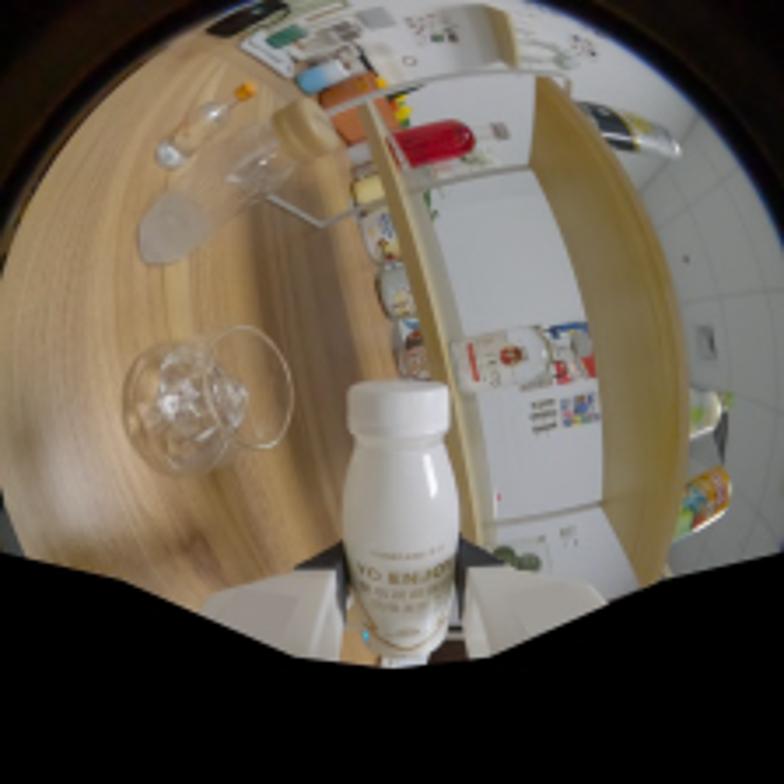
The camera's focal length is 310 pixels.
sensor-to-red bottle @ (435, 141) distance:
6.7 inches.
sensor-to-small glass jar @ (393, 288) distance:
22.7 inches.
